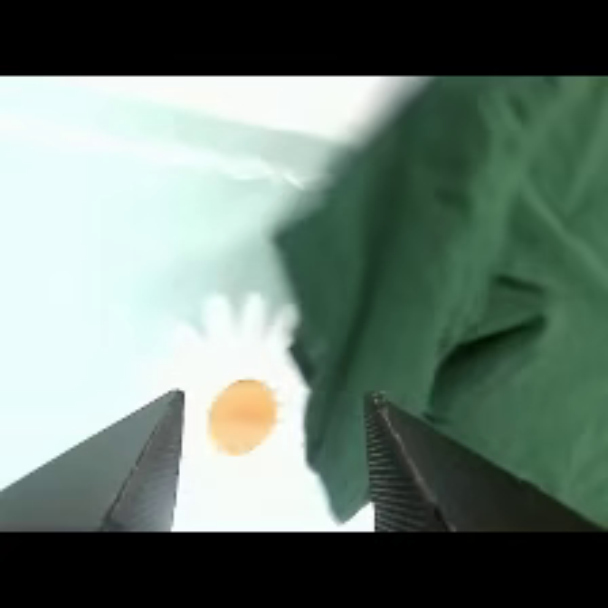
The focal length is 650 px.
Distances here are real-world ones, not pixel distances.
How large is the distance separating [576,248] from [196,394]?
0.875 ft

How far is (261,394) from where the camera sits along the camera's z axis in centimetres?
31.1

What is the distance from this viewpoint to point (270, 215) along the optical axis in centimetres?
29.2

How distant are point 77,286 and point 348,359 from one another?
14.3 cm

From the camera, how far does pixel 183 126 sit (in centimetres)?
26.0

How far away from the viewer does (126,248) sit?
259mm

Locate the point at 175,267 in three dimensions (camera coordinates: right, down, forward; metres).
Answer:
(-0.045, -0.020, 0.272)

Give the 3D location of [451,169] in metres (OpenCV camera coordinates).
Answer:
(0.088, -0.076, 0.342)

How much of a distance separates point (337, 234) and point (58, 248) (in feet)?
0.43

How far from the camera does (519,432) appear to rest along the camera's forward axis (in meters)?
0.43

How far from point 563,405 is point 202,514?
26.9 cm

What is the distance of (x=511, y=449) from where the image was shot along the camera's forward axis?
1.401 feet

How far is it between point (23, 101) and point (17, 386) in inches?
4.11

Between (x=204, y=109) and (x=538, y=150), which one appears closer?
(x=204, y=109)

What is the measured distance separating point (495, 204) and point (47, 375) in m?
0.25

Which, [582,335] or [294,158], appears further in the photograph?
[582,335]

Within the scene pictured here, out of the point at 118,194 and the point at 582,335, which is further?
the point at 582,335

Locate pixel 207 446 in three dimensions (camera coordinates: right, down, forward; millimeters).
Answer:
(-35, 61, 301)

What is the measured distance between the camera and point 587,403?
1.506 ft

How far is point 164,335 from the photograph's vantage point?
0.908 feet

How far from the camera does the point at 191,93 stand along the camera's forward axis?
0.849 ft
